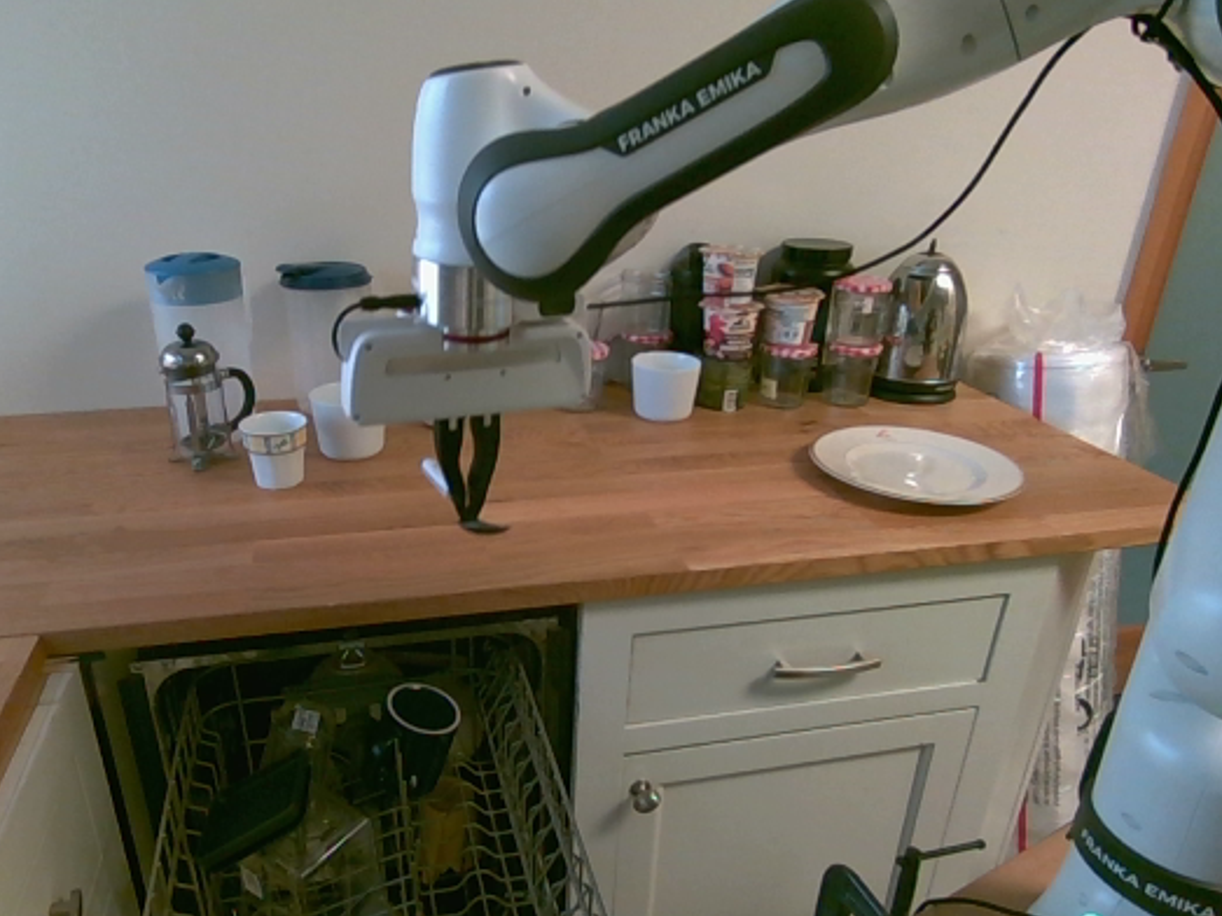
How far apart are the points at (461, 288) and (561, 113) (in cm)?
13.8
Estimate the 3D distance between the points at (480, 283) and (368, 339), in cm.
9.5
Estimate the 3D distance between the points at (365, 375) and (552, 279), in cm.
20.0
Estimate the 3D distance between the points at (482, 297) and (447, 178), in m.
0.088
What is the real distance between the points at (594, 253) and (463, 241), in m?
0.085
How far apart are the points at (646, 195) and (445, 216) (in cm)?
18.3
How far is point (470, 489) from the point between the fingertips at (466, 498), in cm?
1.2
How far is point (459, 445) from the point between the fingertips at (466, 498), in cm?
6.0
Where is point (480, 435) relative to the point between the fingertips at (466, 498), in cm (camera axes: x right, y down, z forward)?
1.3, -5.3, -3.7
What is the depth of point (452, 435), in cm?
77.6
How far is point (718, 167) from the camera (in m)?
0.526
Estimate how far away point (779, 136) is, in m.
0.513
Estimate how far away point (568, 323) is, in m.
0.746
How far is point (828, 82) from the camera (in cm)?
49.4
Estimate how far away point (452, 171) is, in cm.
65.3
